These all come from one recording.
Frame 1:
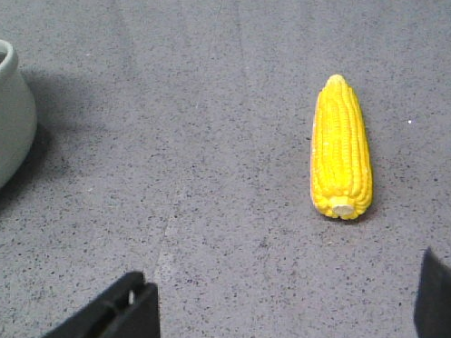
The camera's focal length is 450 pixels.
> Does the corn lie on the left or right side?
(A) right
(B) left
A
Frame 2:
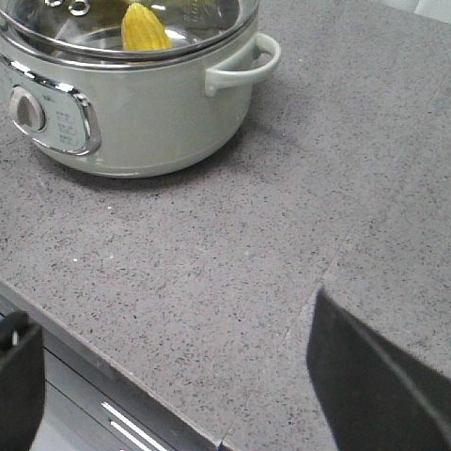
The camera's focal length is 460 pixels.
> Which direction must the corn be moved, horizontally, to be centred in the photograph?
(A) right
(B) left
A
